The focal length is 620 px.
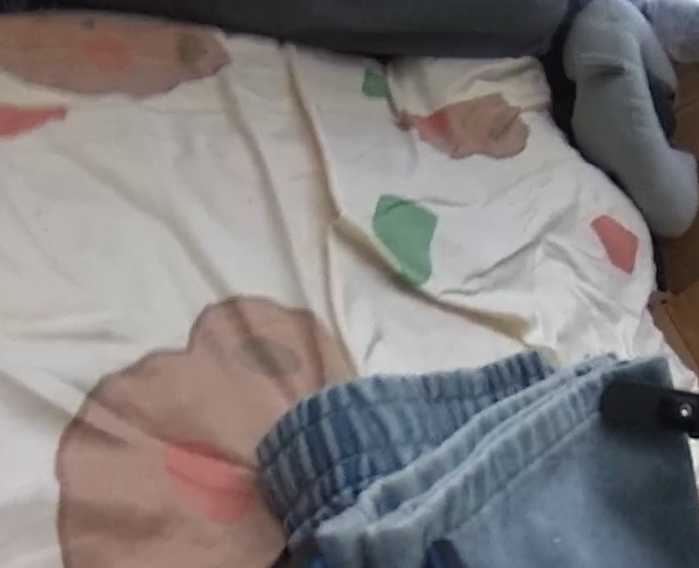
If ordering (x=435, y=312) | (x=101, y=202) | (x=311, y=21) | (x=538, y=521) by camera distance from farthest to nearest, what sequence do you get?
1. (x=311, y=21)
2. (x=435, y=312)
3. (x=101, y=202)
4. (x=538, y=521)

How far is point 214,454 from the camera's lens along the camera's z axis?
0.21 meters

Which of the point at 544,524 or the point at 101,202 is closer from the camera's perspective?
the point at 544,524

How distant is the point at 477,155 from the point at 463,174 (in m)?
0.05

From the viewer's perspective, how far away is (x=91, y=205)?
262 mm

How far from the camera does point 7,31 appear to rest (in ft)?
1.02

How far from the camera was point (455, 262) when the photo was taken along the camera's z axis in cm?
39.6

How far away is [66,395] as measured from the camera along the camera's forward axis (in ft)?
0.61

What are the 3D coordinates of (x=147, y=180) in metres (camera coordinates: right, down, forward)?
(-0.098, -0.054, 0.295)

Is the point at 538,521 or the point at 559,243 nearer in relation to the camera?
the point at 538,521

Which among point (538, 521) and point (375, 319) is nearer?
point (538, 521)

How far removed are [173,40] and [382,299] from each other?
0.24 metres

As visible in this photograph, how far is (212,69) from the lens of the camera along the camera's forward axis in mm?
398

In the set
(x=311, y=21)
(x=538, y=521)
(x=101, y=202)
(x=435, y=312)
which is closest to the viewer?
(x=538, y=521)

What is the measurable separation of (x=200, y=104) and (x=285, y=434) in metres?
0.23

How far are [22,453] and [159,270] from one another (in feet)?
0.38

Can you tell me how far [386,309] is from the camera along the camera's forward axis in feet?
1.09

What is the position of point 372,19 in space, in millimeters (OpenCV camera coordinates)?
(18, -229, 503)

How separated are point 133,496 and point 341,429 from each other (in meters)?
0.07

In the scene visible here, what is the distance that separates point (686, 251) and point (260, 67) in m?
0.61

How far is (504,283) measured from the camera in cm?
42.2

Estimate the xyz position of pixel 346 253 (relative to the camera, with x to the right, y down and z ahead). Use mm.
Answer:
(-1, -16, 337)

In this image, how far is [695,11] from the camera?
2.166ft
